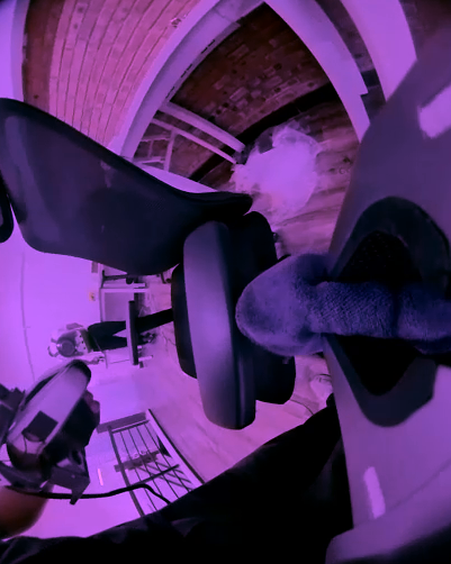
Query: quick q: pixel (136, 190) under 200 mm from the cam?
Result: No
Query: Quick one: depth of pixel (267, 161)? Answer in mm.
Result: Pixel (267, 161) sits about 855 mm away.
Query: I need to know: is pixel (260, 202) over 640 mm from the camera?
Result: Yes
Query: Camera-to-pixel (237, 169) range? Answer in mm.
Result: About 1020 mm from the camera.
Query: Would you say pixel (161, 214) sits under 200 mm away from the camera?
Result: No
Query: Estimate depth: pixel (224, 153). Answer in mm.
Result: The depth is 1082 mm.
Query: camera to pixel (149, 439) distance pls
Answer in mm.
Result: Roughly 2489 mm.
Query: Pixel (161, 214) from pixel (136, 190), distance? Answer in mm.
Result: About 84 mm, straight-line.
